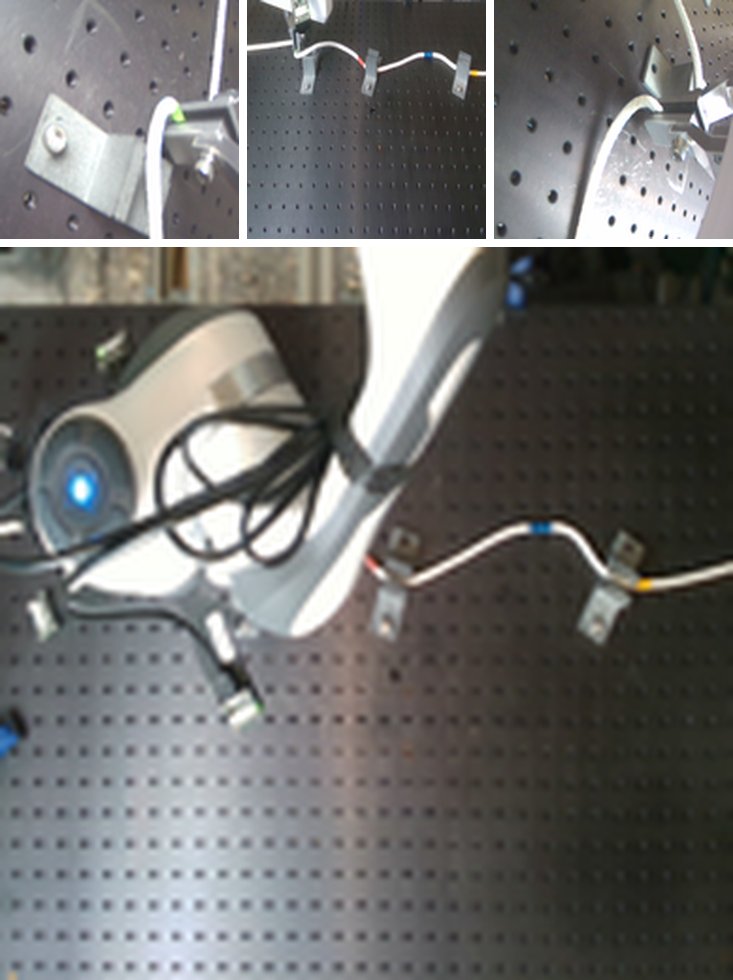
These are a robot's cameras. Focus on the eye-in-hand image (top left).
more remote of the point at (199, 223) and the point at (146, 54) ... point at (199, 223)
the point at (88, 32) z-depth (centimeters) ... 13.7
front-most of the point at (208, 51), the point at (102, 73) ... point at (102, 73)
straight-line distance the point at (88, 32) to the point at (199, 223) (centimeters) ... 13.2
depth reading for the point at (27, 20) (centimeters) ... 11.0
